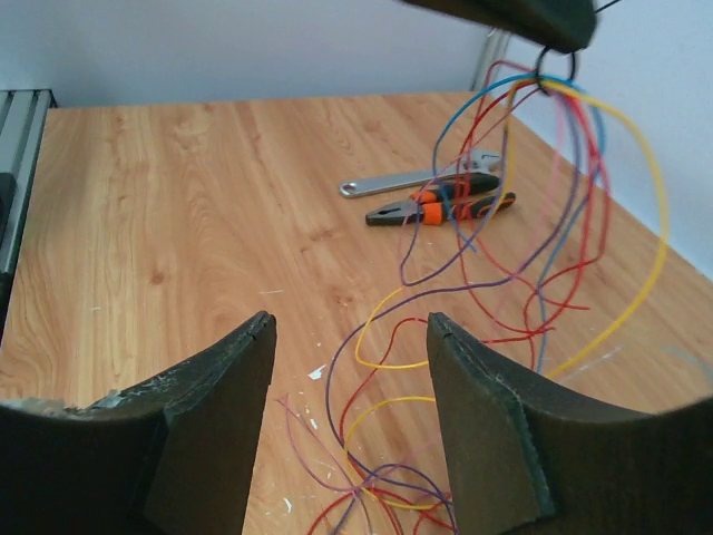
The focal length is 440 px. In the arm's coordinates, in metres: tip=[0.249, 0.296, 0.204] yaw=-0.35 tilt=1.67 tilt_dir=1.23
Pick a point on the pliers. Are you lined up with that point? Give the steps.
Pliers: pixel (425, 206)
Where the gripper would land if lowered vertically: (300, 504)
Error right in the image ≈ 0.114 m
Error up in the image ≈ 0.311 m
Image right, in the arm's axes = (cos(yaw), sin(yaw)) = (cos(-0.35), sin(-0.35)) = (0.939, -0.343)
Image up, in the arm's axes = (-sin(yaw), cos(yaw)) = (0.343, 0.939)
Move = error right × image right + error up × image up = 0.114 × (0.939, -0.343) + 0.311 × (0.343, 0.939) = (0.214, 0.253) m
New position = tip + move = (0.249, 0.296) + (0.214, 0.253) = (0.463, 0.549) m
Length of the move = √(0.214² + 0.253²) = 0.331 m
Lined up (within 0.02 m)? 0.331 ≥ 0.02, so no
